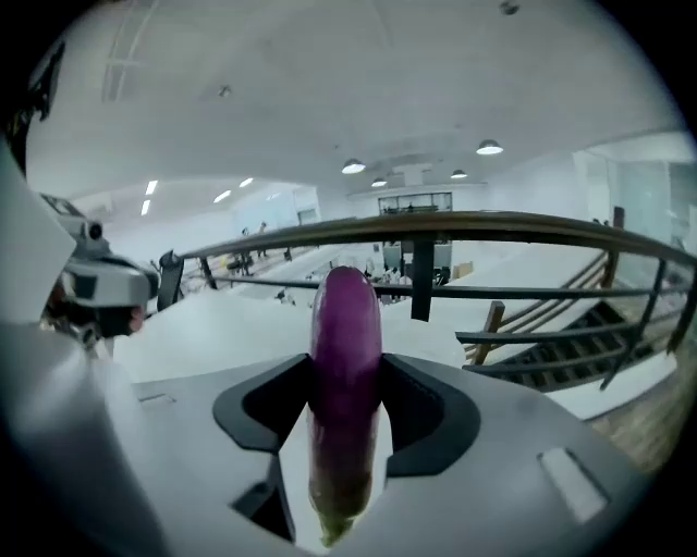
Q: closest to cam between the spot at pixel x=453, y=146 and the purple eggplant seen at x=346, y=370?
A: The closer one is the purple eggplant seen at x=346, y=370.
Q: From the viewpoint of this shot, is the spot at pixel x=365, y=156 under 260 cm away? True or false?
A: False
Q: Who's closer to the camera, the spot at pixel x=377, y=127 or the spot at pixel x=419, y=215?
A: Going with the spot at pixel x=419, y=215.
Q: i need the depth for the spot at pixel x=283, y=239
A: Depth: 62 cm.
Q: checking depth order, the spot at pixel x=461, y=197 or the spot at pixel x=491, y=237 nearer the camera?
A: Closer: the spot at pixel x=491, y=237
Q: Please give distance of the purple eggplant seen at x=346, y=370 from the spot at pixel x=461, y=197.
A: It's about 792 cm.
